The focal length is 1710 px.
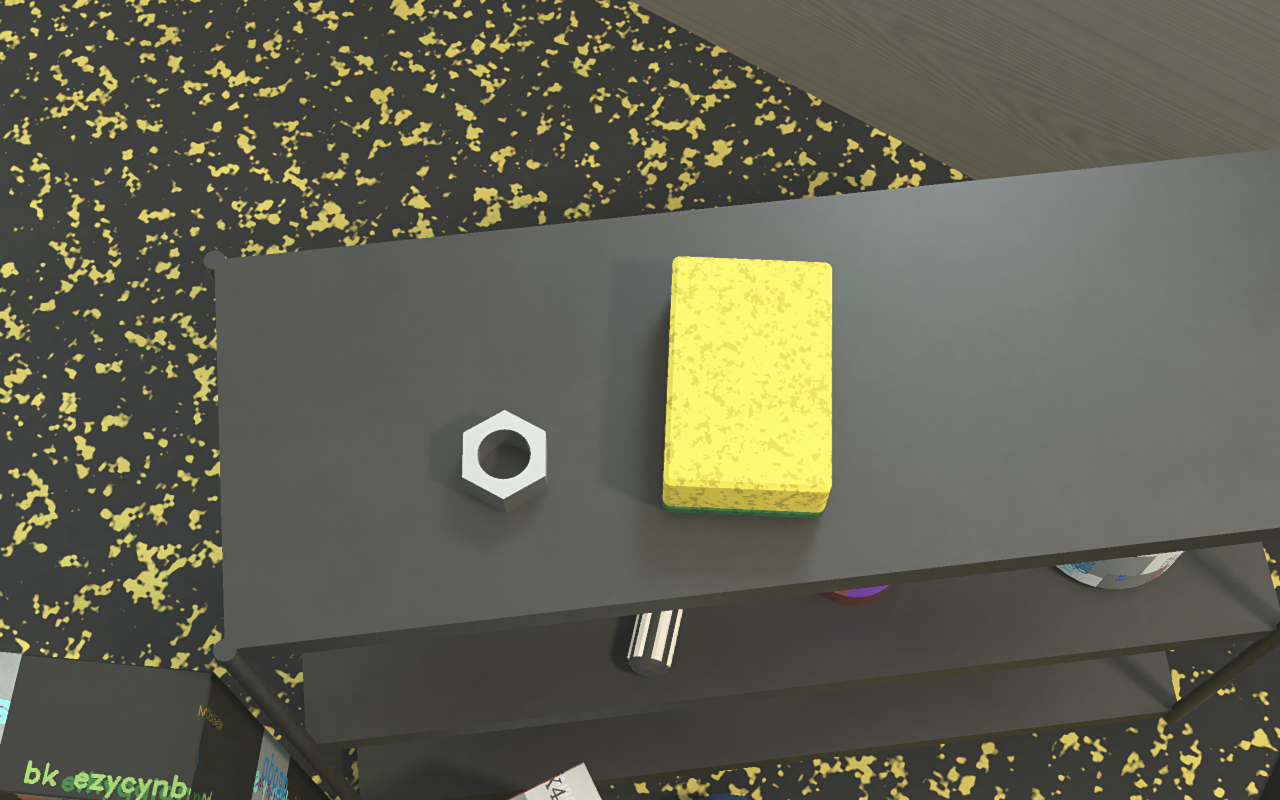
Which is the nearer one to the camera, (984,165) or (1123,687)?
(1123,687)

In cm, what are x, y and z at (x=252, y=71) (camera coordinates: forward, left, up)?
(119.0, 27.0, 22.9)

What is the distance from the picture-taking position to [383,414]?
689 mm

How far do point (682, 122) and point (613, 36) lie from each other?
3.35 inches

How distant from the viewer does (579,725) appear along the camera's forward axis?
0.99 m

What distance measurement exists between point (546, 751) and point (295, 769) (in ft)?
0.57

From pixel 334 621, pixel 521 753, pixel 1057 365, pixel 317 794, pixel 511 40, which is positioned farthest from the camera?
pixel 511 40

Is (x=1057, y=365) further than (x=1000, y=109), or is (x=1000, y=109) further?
(x=1000, y=109)

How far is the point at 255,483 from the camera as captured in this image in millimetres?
677

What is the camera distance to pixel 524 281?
0.71m

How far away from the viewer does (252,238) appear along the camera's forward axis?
1139mm

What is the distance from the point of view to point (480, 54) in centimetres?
119.7

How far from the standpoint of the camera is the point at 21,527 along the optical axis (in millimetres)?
1059

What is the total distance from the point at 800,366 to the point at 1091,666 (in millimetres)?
438

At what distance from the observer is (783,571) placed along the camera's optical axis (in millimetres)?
664

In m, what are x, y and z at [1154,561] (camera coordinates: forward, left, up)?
(0.800, -0.241, -0.076)

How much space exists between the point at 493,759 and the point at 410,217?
37.2cm
